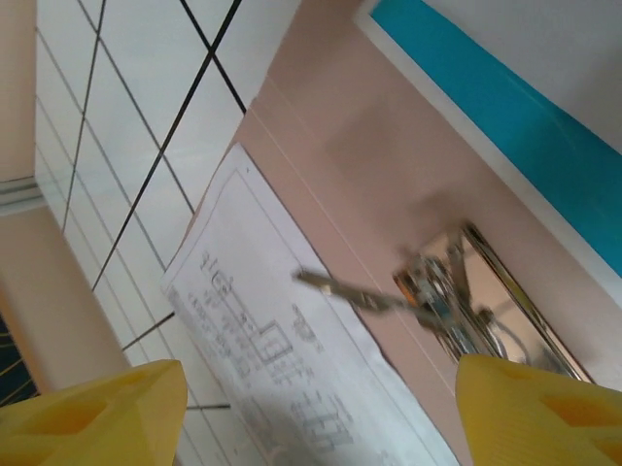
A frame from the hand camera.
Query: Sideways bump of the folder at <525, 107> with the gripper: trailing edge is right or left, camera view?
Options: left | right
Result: left
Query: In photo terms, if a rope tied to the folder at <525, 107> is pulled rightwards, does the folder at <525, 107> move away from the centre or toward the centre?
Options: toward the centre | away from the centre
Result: away from the centre
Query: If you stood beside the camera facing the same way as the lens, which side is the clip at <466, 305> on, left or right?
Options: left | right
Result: right
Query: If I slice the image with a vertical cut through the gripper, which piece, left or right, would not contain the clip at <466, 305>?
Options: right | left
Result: left
